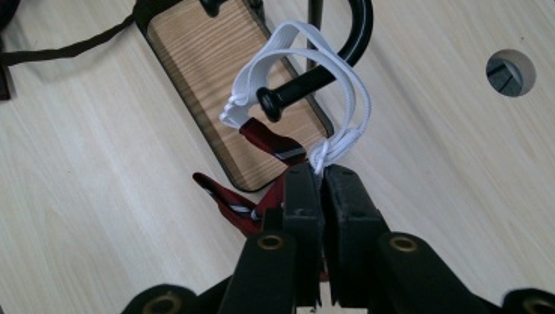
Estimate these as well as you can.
1. In this picture, how far from the camera is pixel [441, 214], in millimetres? Just the number.
296
2. What's the range from the camera to pixel [148, 84], in millimetres? Just the number.
317
3. Distance of pixel [467, 268] from the lens, in millimetres? Just the number.
288
4. Estimate how far pixel [507, 21] lies from pixel [304, 110] in the physical scene. [millimetres] Just the number.
230
5. Give me the range from the camera to pixel [47, 221]. [millimetres] Just the number.
298
